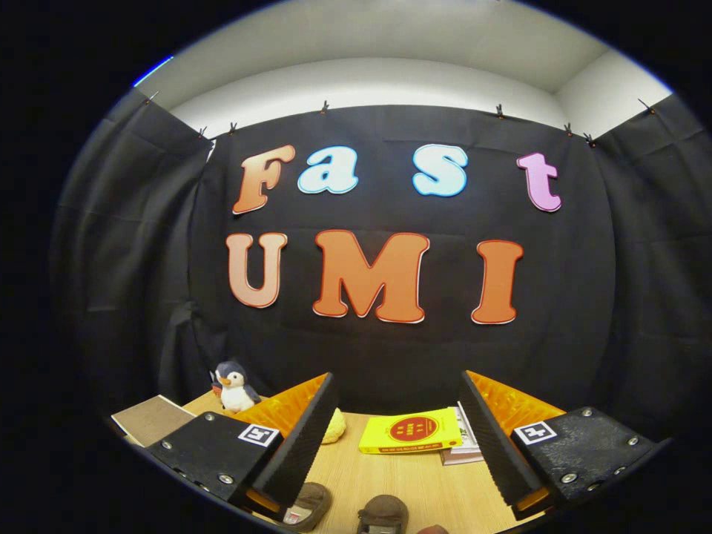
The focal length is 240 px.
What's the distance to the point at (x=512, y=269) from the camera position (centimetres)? 72.8 cm
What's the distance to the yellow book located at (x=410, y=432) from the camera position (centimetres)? 50.3 cm
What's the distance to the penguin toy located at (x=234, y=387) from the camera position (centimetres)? 62.8 cm
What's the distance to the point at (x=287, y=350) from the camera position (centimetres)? 89.2 cm
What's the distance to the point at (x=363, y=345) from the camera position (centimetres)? 81.8 cm
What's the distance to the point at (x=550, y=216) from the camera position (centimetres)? 70.4 cm
